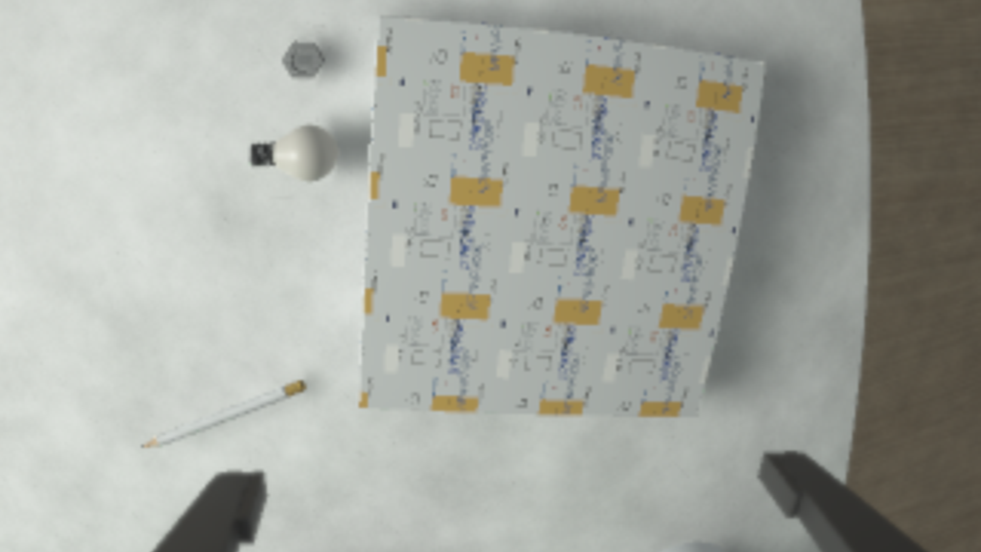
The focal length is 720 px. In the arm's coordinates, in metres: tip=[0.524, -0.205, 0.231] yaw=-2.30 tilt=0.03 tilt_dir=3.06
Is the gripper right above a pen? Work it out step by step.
Pen: pixel (228, 415)
Going straight down, the gripper lands at: (439, 171)
Gap right in the picture ≈ -0.133 m
Gap up in the picture ≈ -0.158 m
Picture right, in the arm's axes = (cos(yaw), sin(yaw)) = (cos(-2.30), sin(-2.30)) = (-0.666, -0.746)
Picture up, in the arm's axes = (-sin(yaw), cos(yaw)) = (0.746, -0.666)
Move = gap right × picture right + gap up × picture up = -0.133 × (-0.666, -0.746) + (-0.158) × (0.746, -0.666) = (-0.029, 0.204) m
Target = tip + move = (0.524, -0.205) + (-0.029, 0.204) = (0.495, -0.001) m
Distance to move = √((-0.029)² + 0.204²) = 0.206 m
Lined up (within 0.02 m)? 0.206 ≥ 0.02, so no
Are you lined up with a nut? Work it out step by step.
Nut: pixel (292, 69)
Going straight down, the gripper lands at: (439, 171)
Gap right in the picture ≈ -0.077 m
Gap up in the picture ≈ 0.053 m
Picture right, in the arm's axes = (cos(yaw), sin(yaw)) = (cos(-2.30), sin(-2.30)) = (-0.666, -0.746)
Picture up, in the arm's axes = (-sin(yaw), cos(yaw)) = (0.746, -0.666)
Move = gap right × picture right + gap up × picture up = -0.077 × (-0.666, -0.746) + 0.053 × (0.746, -0.666) = (0.091, 0.022) m
Target = tip + move = (0.524, -0.205) + (0.091, 0.022) = (0.615, -0.183) m
Distance to move = √(0.091² + 0.022²) = 0.094 m
Lined up (within 0.02 m)? 0.094 ≥ 0.02, so no
